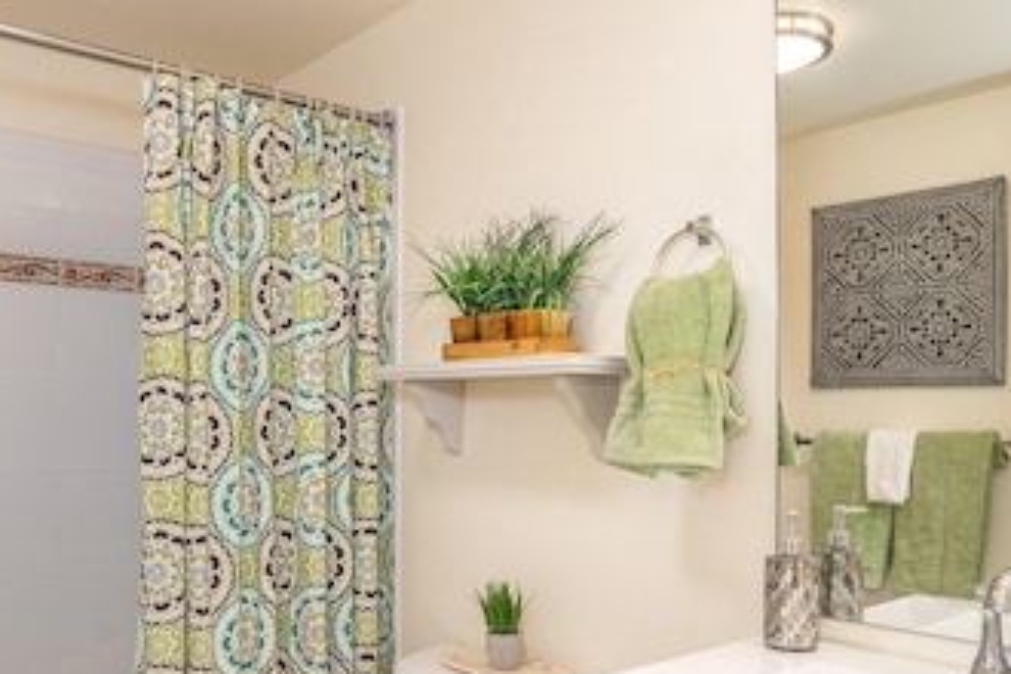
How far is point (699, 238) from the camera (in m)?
1.624
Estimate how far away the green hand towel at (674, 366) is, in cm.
152.6
